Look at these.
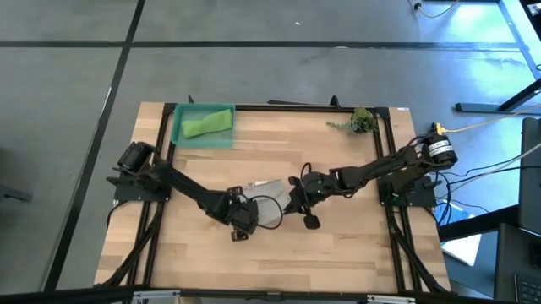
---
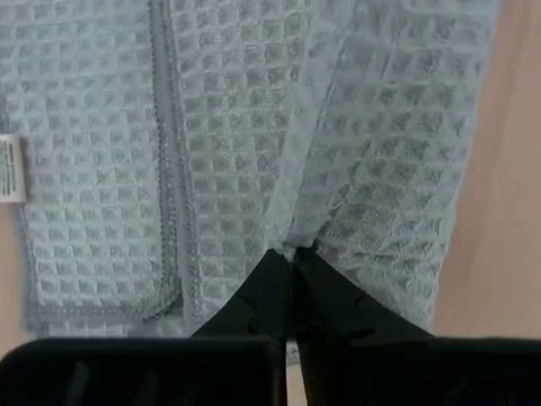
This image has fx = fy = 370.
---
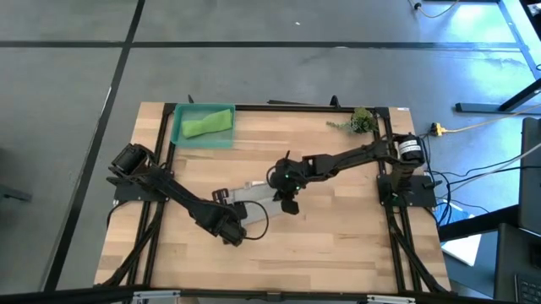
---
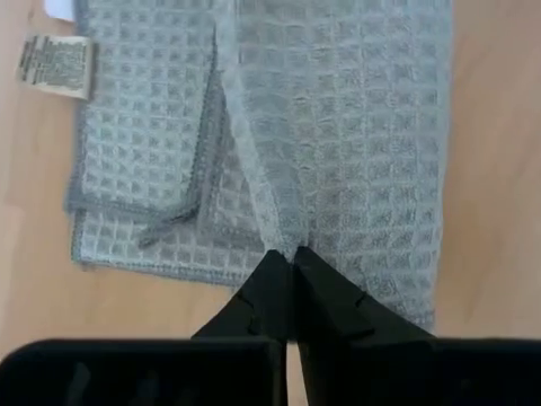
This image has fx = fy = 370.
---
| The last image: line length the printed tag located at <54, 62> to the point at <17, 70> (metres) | 0.024 |
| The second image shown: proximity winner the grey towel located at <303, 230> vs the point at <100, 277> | grey towel located at <303, 230> |
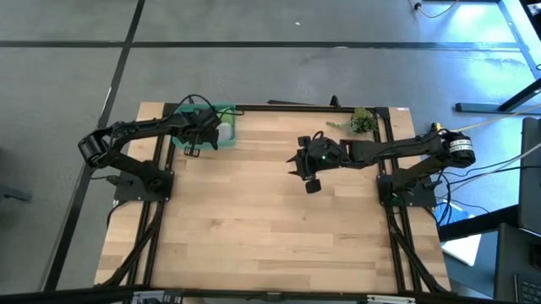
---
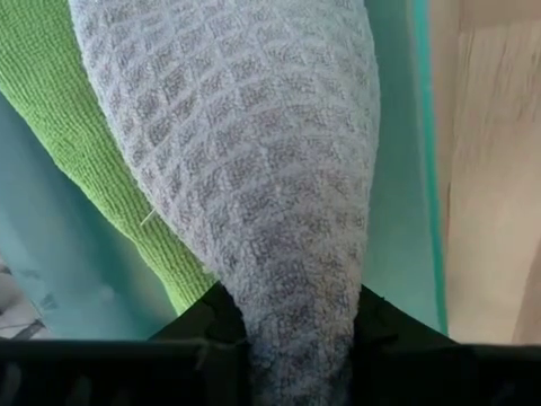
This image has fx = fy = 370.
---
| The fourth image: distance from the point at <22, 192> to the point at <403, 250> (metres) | 0.168 |
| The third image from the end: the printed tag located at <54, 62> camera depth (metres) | 0.154 |
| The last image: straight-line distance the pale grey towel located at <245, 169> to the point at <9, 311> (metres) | 3.385 |
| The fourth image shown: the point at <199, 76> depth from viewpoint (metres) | 0.143 |
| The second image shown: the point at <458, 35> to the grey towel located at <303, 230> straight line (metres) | 0.074 |
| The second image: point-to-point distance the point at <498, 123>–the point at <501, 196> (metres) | 0.024 |
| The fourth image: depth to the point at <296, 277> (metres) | 0.089 |
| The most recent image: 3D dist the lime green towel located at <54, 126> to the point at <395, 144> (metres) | 0.119 |
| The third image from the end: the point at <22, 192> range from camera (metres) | 0.165 |
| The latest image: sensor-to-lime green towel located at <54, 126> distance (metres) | 0.122 |
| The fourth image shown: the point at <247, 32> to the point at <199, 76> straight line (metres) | 0.032 |
